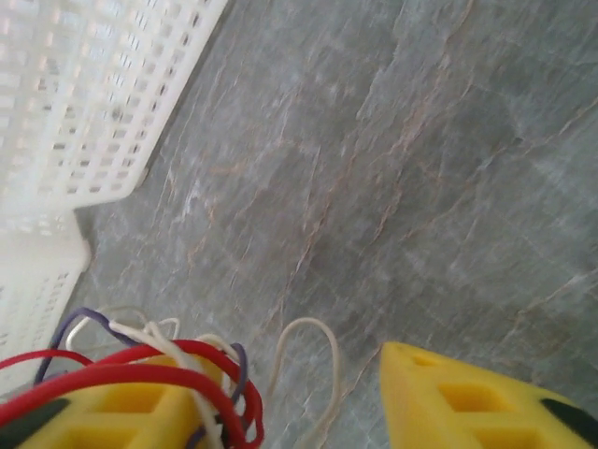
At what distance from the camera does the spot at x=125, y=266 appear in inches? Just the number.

10.5

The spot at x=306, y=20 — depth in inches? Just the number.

6.5

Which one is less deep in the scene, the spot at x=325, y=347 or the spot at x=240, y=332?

spot at x=325, y=347

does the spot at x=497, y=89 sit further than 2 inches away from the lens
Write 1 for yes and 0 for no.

1

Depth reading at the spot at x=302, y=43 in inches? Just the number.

6.5

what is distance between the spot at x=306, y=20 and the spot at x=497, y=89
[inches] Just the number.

3.7

